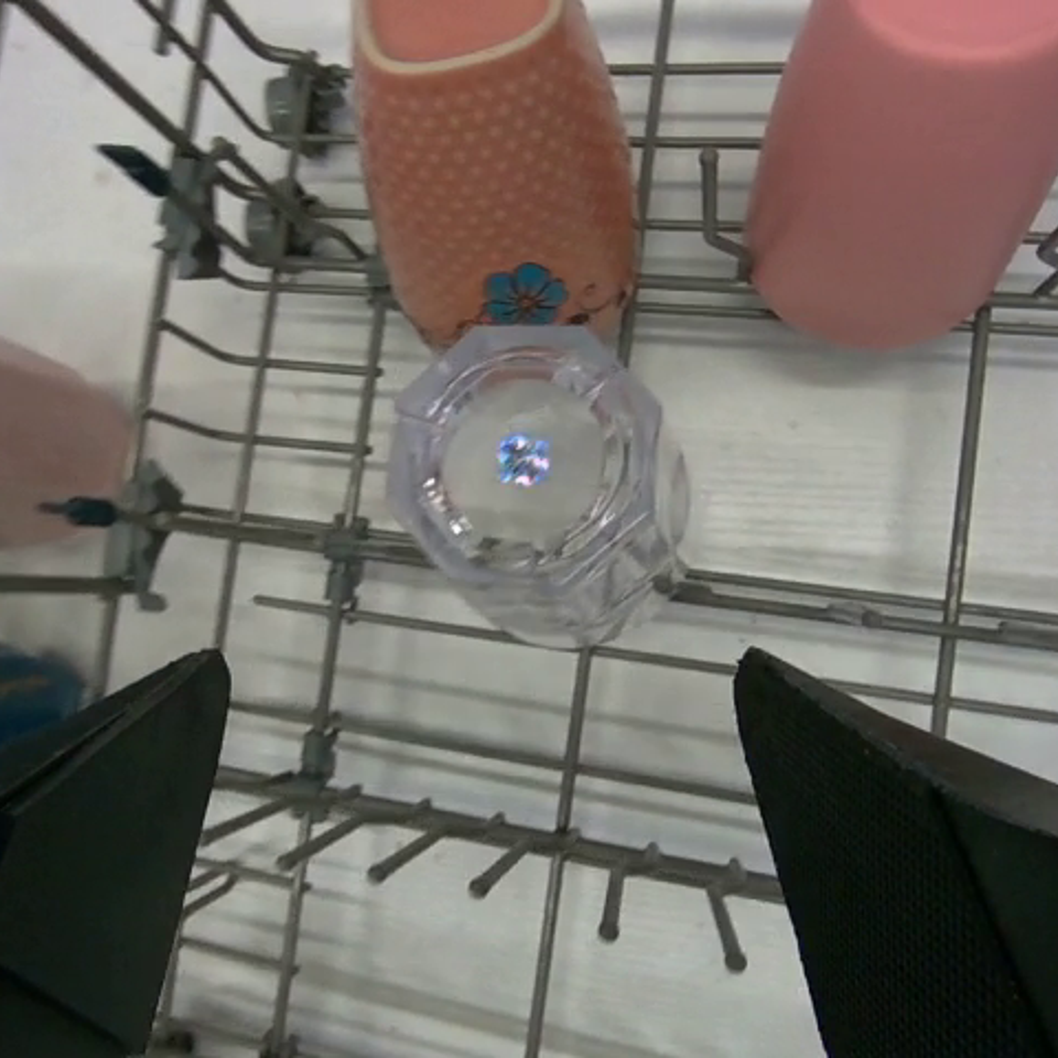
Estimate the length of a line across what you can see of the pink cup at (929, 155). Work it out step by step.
Physical span ≈ 6.6 cm
Edge pixels: (776, 104), (1046, 194)
Span in pixels = √((1046 - 776)² + (194 - 104)²) = 285 px
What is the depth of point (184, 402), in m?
0.364
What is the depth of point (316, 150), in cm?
34.0
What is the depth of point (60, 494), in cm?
31.8
